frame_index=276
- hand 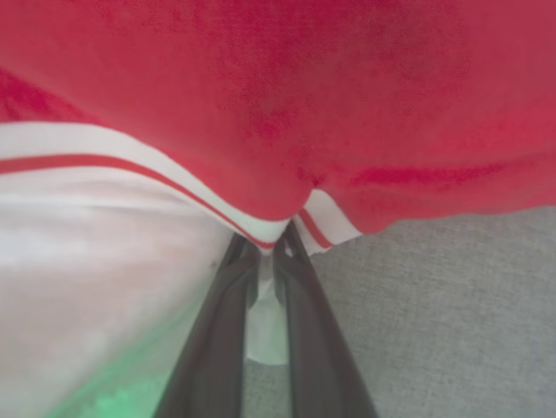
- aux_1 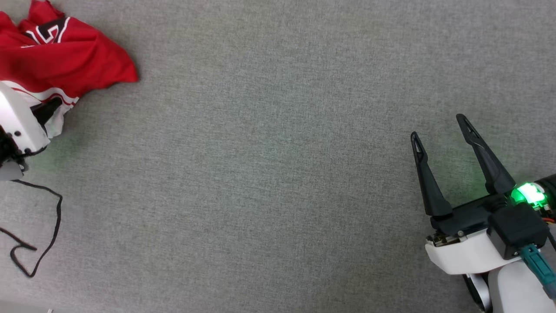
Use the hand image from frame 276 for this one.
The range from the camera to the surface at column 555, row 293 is 0.109 m.
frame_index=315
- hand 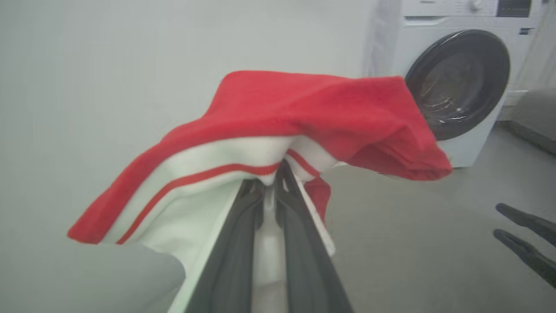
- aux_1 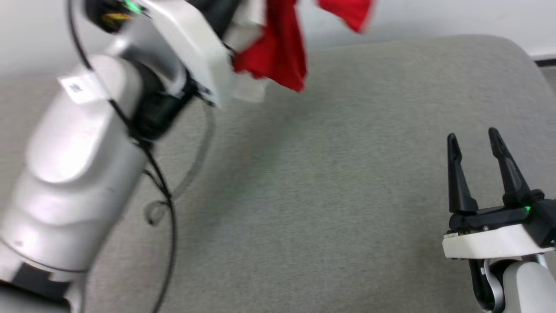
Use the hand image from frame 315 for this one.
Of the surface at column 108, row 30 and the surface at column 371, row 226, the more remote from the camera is the surface at column 371, row 226.
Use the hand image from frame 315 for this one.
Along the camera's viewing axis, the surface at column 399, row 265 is 0.394 m out.
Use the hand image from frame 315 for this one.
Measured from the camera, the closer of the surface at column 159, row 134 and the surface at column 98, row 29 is the surface at column 98, row 29.
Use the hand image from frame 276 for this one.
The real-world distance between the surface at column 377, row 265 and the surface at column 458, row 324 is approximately 0.040 m.
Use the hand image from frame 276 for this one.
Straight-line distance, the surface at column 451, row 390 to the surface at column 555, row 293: 0.057 m.
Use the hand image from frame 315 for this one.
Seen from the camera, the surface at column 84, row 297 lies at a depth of 0.406 m.
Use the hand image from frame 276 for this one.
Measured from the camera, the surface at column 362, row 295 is 0.105 m away.
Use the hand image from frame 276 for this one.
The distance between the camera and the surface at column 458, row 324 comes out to 0.108 m.
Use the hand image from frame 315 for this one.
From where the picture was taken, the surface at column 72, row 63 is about 0.298 m away.
